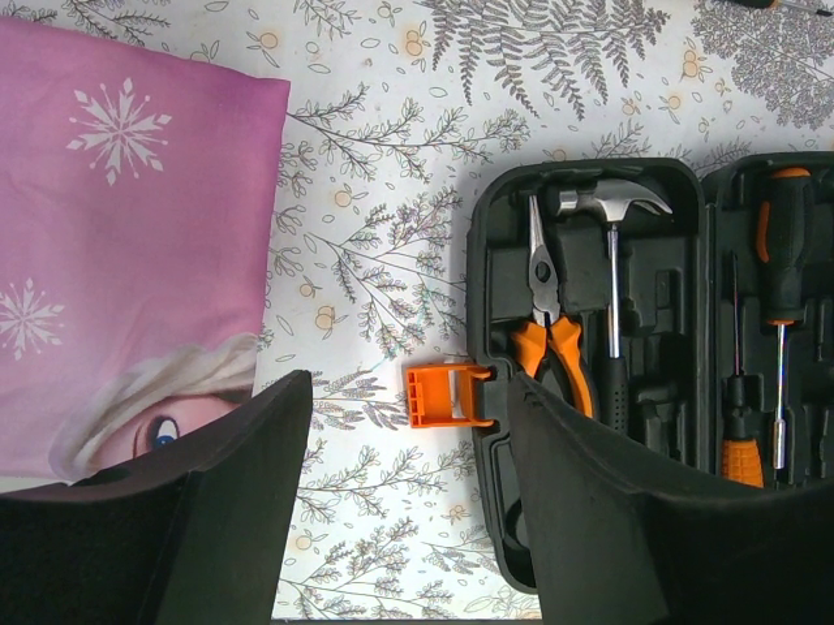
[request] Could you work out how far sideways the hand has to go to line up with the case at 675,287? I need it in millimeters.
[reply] right: 161 mm
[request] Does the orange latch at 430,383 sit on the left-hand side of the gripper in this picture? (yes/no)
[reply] no
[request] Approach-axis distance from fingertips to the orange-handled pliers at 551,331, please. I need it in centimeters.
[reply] about 10.1 cm
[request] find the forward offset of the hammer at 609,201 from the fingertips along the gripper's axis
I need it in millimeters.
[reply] about 159 mm
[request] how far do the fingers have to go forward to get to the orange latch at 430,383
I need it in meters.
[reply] about 0.082 m
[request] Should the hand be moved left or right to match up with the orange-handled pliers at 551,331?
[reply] right
